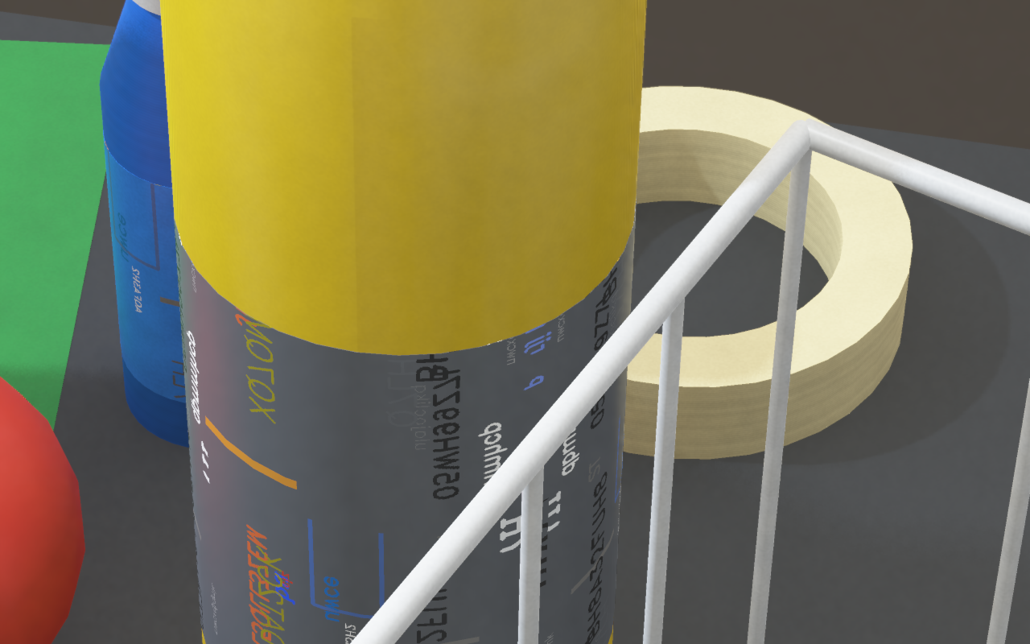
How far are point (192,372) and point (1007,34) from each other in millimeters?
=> 1829 mm
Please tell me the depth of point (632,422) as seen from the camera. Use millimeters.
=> Roughly 834 mm from the viewpoint.
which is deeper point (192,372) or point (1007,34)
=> The farther one is point (1007,34).
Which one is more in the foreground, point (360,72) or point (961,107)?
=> point (360,72)
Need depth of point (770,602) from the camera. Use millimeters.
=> Point (770,602) sits about 807 mm away.
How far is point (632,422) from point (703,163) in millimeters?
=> Roughly 93 mm in a straight line.
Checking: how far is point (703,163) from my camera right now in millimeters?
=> 898 mm.
